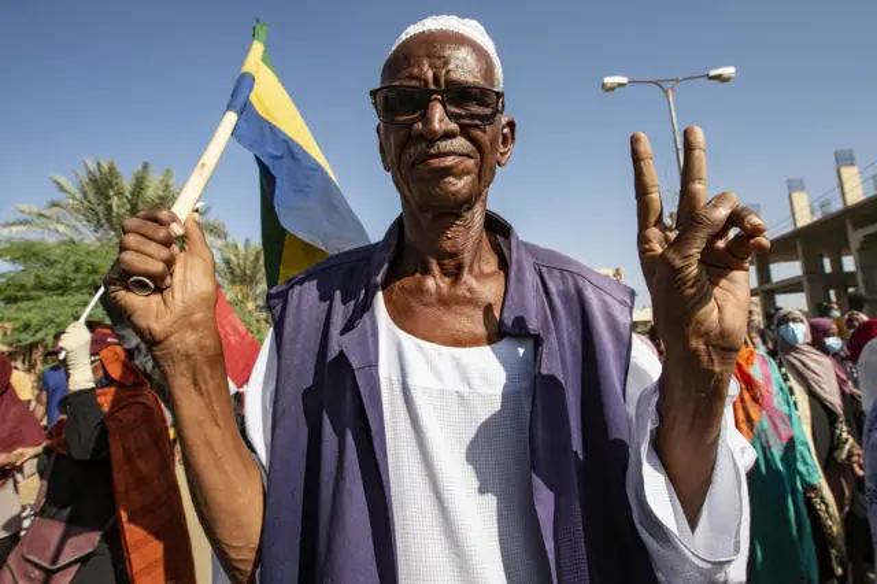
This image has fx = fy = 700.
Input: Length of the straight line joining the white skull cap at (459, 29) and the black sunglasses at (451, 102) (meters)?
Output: 0.097 meters
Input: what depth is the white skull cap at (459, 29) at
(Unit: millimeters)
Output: 794 millimeters
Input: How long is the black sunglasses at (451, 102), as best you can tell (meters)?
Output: 0.146 meters
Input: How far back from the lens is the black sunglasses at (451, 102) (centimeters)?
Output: 76.3 centimeters
